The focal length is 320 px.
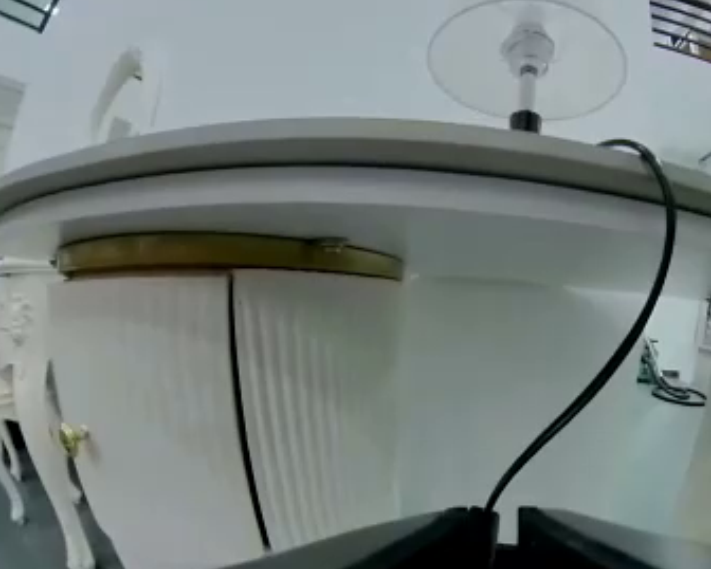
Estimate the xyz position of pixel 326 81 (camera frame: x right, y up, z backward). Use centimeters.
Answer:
(-10.9, 55.8, -89.1)

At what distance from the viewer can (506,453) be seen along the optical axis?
0.598m

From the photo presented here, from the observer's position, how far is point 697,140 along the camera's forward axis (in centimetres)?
179.1

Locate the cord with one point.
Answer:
(618, 354)

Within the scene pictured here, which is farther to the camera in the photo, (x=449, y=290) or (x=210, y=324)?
(x=449, y=290)

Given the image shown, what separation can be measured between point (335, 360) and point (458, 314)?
45.0 centimetres

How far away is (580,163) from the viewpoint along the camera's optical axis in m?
0.098

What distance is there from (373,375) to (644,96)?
294.3 centimetres

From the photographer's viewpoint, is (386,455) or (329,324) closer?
(329,324)

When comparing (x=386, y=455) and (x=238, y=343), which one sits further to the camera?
(x=386, y=455)

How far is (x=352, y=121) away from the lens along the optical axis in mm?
118

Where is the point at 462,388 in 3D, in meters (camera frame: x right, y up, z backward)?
(0.224, -0.225, -0.649)

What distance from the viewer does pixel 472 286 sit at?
2.120 ft

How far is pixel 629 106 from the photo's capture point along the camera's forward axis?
188.6cm

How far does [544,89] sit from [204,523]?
1.799 feet

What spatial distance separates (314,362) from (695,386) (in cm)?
378.9

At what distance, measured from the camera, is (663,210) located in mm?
99

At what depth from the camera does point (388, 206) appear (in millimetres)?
140
